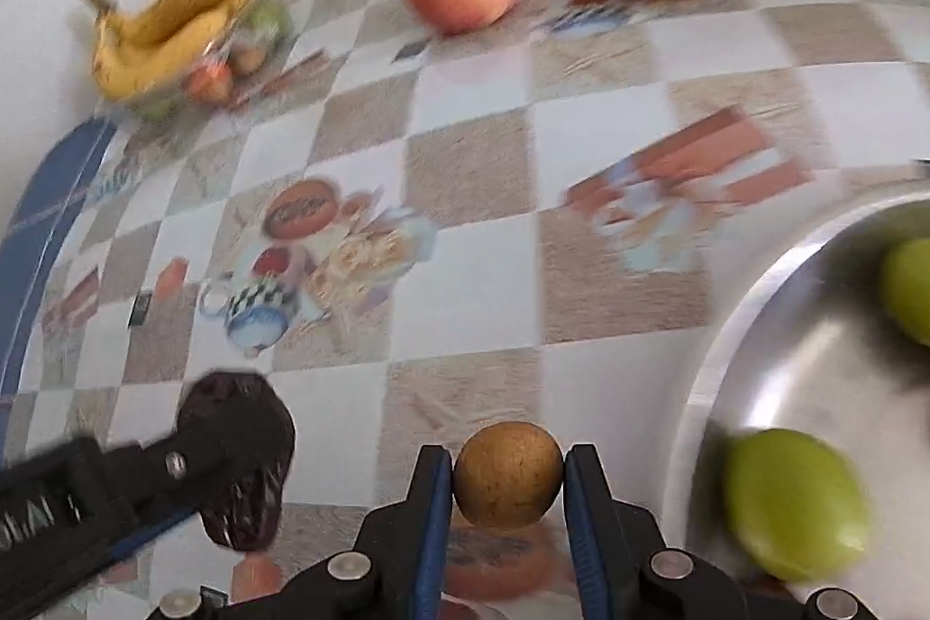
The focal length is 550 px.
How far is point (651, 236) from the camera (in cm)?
21.4
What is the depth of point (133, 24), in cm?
36.0
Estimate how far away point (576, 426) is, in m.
0.193
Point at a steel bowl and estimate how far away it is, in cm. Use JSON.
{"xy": [852, 378], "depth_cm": 16.6}
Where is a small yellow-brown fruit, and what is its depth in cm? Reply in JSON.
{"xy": [511, 463], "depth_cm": 11.6}
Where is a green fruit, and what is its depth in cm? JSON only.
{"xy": [797, 508], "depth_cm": 12.9}
